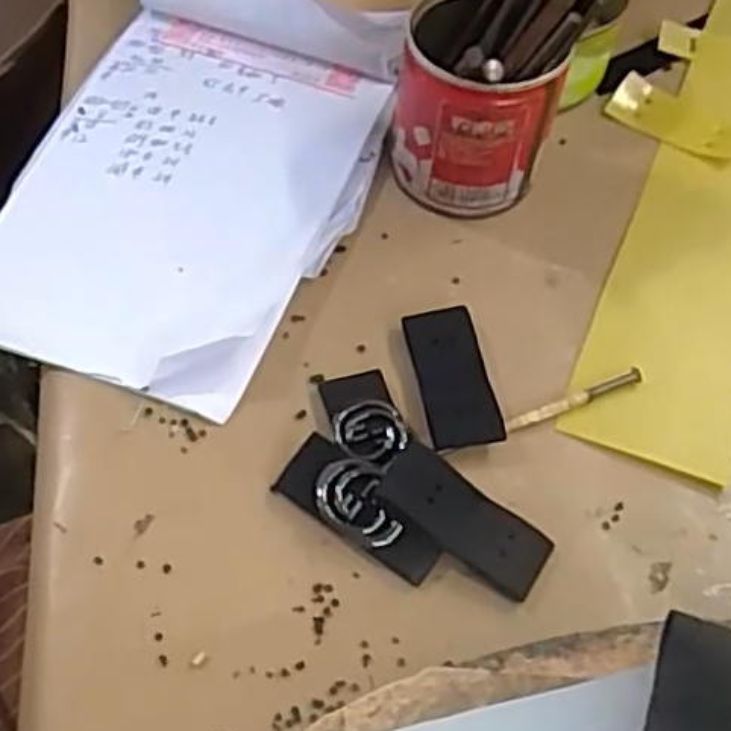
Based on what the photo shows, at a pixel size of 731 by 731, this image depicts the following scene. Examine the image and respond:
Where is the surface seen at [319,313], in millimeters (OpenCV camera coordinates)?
(-19, -21, 372)

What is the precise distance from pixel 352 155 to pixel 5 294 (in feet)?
0.528

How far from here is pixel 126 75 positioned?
42.7 centimetres

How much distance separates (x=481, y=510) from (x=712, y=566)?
0.084 meters

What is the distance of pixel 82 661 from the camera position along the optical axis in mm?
285

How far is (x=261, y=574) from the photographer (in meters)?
0.305

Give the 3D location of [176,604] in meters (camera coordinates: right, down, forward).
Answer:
(-0.063, 0.080, 0.297)

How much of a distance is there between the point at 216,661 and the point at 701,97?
1.155 ft

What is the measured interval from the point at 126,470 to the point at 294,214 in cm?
13.3

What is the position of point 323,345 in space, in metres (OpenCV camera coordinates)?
(-0.017, -0.008, 0.362)

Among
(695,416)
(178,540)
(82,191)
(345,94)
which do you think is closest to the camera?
(178,540)

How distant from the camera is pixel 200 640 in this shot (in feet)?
0.952

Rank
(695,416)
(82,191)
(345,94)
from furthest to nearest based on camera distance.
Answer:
(345,94) > (82,191) > (695,416)

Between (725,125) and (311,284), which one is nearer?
(311,284)

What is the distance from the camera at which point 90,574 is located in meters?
0.301

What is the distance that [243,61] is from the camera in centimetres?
43.4

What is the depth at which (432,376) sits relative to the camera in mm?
348

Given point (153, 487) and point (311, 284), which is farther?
point (311, 284)

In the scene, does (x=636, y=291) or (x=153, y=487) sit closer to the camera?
(x=153, y=487)

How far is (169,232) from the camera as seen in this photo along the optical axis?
380 mm

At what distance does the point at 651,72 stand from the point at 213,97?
0.710ft

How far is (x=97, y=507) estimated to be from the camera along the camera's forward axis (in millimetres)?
313

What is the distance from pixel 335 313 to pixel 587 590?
14.4cm
